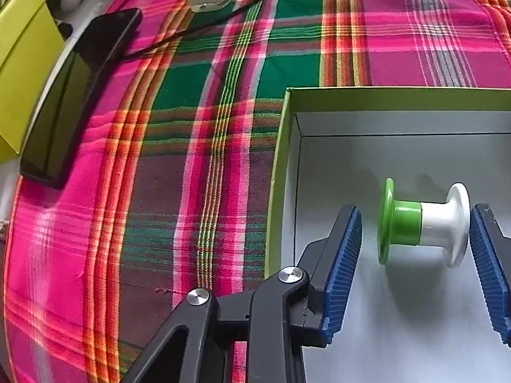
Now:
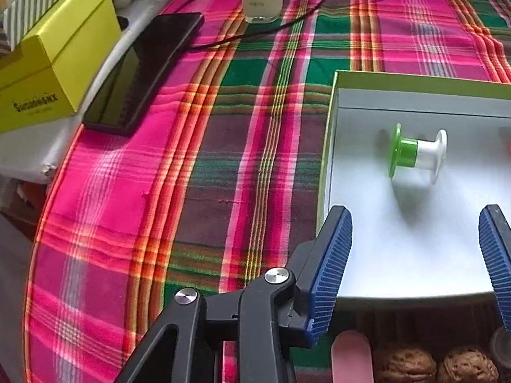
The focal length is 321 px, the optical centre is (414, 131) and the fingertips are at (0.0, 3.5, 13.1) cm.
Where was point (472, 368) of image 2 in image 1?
out of view
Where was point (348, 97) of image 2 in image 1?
[310, 122]
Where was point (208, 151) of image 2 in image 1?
[138, 212]
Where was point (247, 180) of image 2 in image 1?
[186, 261]
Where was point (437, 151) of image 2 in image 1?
[454, 222]
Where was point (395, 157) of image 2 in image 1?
[388, 233]
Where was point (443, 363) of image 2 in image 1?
out of view
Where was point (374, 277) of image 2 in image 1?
out of view
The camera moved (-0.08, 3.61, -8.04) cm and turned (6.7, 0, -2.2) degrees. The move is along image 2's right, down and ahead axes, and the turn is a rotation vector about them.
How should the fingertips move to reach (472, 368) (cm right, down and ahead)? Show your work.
Same point in image 1: out of view, so can't triangulate
Estimated depth ≈ 11.1 cm
Right of the camera ≈ 2.5 cm
Down from the camera ≈ 10.4 cm
Offset = (right, down, depth) - fingertips = (2.5, 10.4, 11.1) - (0.0, 3.5, 13.1) = (2.5, 6.9, -2.0) cm
Would closing now pinch that exact spot? no
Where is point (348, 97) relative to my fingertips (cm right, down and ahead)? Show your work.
Same point in image 1: (310, 122)
Lens distortion: small
With the camera's turn undone = (310, 122) rotated by (-6.7, 0, 2.2) degrees = (309, 156)
Shift in y = 156 - 97 = 59 px
Pixels from centre = 156 - 131 = 25 px
Depth = (focal length * move down - pixels from centre * move ahead) / shift = (321 * 3.61 - 25 * (-8.04)) / 59 = (1158.81 - (-201)) / 59 = 1359.81 / 59 = 23.0 cm
Right of the camera ≈ -4.9 cm
Down from the camera ≈ -2.6 cm
Offset = (right, down, depth) - fingertips = (-4.9, -2.6, 23.0) - (0.0, 3.5, 13.1) = (-4.9, -6.1, 9.9) cm
Would closing now pinch that exact spot? no
